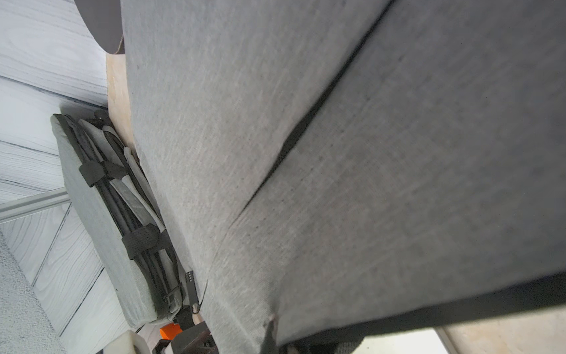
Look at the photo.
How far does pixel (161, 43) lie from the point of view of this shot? It's about 12.7 centimeters away.
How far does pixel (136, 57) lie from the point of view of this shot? It's about 15.4 centimeters away.
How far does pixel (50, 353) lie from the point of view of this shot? It's about 44.7 centimeters away.
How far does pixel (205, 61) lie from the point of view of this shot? It's about 10.2 centimeters away.
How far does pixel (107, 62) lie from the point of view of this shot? It's about 34.9 centimeters away.
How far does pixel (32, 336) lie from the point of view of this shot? It's about 44.5 centimeters away.
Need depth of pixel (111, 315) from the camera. I'd estimate 52.3 centimeters.
